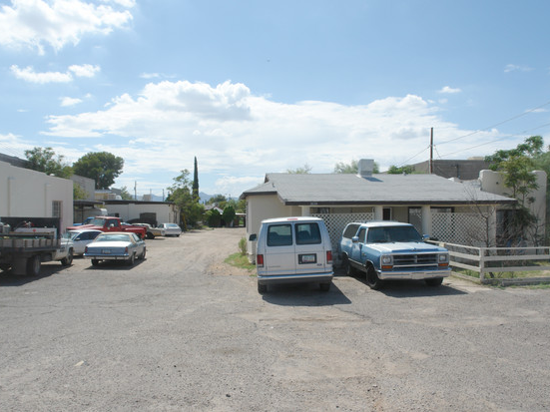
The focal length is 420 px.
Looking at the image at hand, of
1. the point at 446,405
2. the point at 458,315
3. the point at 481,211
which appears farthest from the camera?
the point at 481,211

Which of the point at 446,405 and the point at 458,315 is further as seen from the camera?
the point at 458,315

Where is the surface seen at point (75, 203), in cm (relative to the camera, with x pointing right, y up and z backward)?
(-1639, 24, -3432)

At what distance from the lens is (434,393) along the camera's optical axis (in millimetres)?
4680

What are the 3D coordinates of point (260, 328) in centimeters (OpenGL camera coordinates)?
(-26, -217, -741)

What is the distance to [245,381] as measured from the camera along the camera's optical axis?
16.3 ft

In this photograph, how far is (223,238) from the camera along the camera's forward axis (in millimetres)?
35882

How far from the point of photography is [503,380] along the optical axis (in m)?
5.04

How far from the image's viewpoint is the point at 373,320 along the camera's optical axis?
7.99m

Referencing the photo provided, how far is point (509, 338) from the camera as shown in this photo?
267 inches

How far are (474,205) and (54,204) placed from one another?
21.4 m

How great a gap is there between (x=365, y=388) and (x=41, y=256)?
1286 cm

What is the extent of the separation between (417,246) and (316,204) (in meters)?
4.89

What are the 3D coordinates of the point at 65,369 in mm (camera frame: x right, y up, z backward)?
(-2673, -2088, -5328)

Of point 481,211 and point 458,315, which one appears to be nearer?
point 458,315

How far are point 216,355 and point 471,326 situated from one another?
4625mm

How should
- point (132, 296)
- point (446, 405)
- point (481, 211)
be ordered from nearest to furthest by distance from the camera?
point (446, 405), point (132, 296), point (481, 211)

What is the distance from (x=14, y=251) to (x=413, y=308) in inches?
447

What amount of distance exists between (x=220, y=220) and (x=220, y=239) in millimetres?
35053

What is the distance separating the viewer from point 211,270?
15.6m

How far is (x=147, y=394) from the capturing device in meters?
4.58

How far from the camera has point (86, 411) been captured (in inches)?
164

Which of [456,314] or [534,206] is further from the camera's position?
[534,206]
